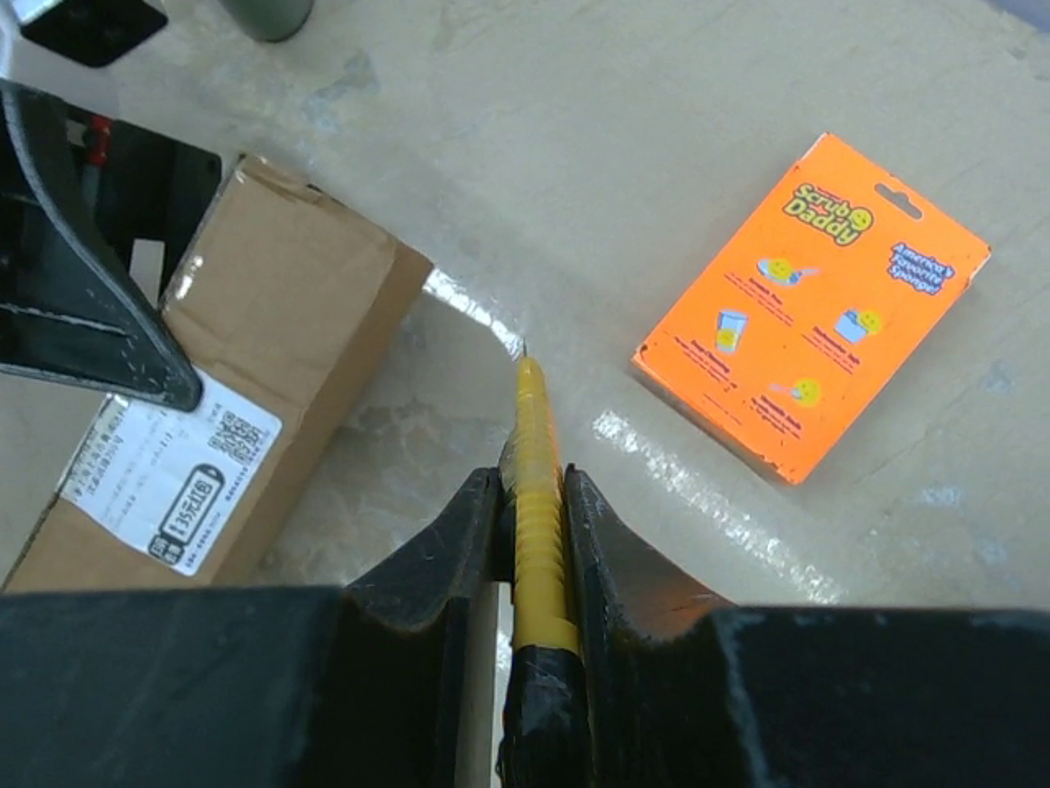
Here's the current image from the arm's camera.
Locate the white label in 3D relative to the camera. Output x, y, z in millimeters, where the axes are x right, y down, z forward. (-148, 28, 250)
